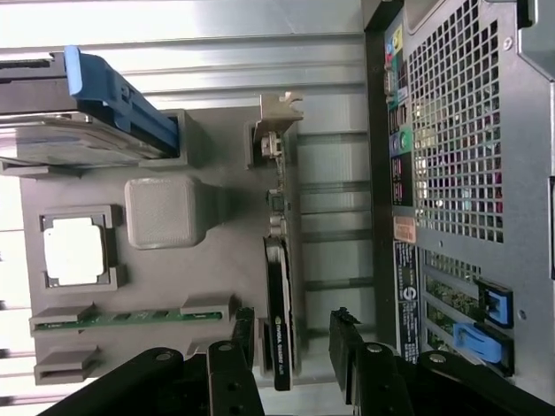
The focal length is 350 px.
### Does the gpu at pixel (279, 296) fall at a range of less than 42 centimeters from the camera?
Yes

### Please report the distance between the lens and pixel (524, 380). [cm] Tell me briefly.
Roughly 13.3 centimeters.

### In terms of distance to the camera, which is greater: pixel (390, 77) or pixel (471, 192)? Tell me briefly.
Pixel (390, 77) sits farther back.

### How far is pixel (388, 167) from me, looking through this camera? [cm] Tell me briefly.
The camera is 26.5 centimeters from pixel (388, 167).

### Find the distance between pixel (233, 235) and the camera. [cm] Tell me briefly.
Depth: 27.8 centimeters.

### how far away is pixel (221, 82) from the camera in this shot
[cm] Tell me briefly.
Approximately 27.8 centimeters.

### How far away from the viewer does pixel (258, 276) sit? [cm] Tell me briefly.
Somewhere near 28.0 centimeters.

